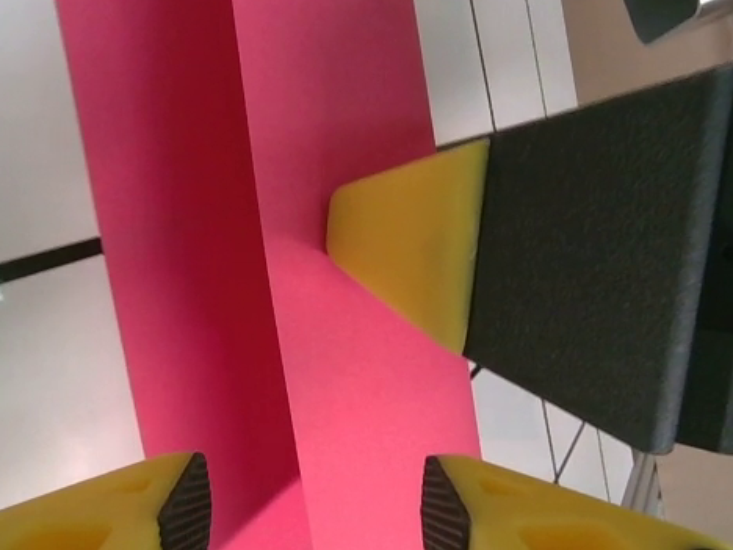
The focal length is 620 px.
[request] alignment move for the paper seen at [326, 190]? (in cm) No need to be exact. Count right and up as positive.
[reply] [0, 3]
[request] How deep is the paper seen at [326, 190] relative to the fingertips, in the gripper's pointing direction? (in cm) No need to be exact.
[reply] 5
